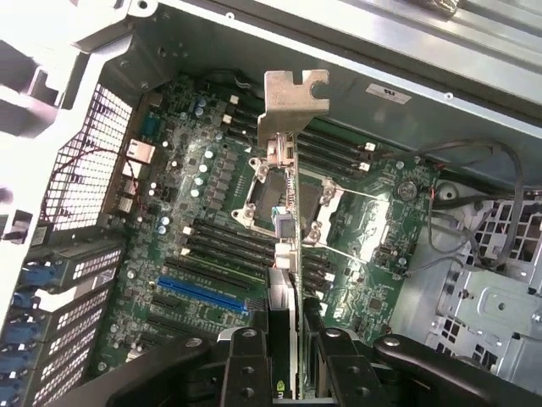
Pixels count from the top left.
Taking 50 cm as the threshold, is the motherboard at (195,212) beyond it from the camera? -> No.
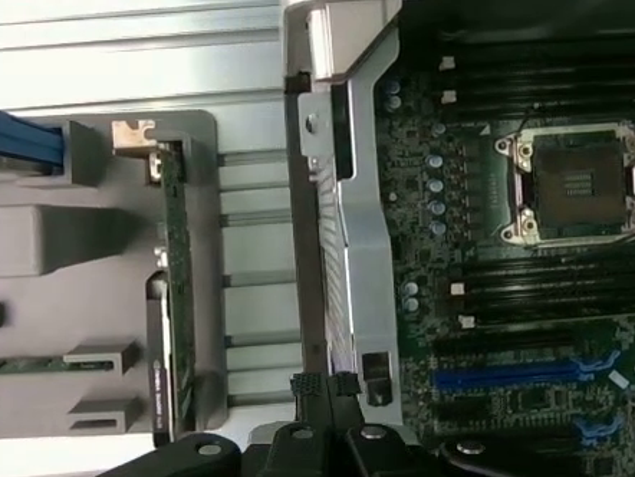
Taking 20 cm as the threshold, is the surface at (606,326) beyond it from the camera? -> Yes.
